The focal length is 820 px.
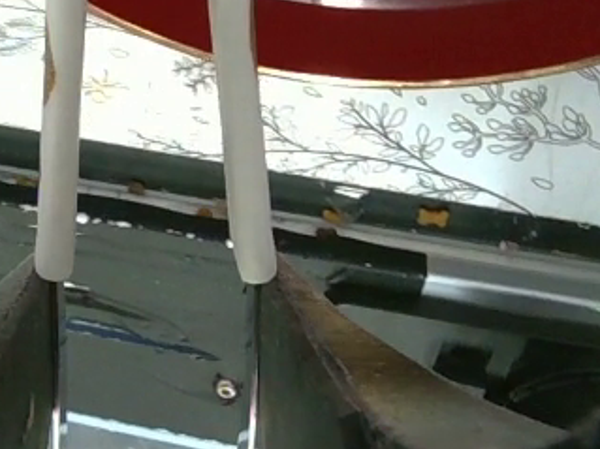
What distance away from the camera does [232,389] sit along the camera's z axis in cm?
33.8

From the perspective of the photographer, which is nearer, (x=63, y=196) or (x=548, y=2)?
(x=63, y=196)

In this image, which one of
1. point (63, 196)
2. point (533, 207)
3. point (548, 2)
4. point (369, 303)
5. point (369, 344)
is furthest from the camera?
point (369, 303)

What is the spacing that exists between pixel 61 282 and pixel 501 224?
0.20 meters

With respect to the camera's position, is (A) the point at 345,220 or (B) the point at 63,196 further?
(A) the point at 345,220

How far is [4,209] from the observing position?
0.29 meters

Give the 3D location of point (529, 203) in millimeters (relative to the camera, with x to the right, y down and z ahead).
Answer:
(71, -7, 272)

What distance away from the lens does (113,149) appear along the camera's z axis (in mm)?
276

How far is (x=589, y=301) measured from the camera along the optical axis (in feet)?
0.97

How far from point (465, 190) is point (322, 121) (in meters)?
0.05

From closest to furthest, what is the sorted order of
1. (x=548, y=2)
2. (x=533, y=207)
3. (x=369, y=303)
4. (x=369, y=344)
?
1. (x=369, y=344)
2. (x=548, y=2)
3. (x=533, y=207)
4. (x=369, y=303)

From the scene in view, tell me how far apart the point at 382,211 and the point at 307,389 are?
21.5 centimetres

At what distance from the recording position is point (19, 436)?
0.309 feet

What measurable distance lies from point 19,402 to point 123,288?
224 mm

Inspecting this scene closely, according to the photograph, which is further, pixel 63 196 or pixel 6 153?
pixel 6 153

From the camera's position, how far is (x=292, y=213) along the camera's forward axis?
306 millimetres

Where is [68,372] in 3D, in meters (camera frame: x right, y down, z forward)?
(-0.101, 0.065, 0.348)

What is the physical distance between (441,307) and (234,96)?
181mm

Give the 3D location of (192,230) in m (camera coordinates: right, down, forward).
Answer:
(-0.040, 0.002, 0.295)

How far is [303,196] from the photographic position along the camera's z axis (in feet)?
0.97

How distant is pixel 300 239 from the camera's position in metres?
0.30

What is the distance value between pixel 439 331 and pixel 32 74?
0.17 meters

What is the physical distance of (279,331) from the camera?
0.350ft
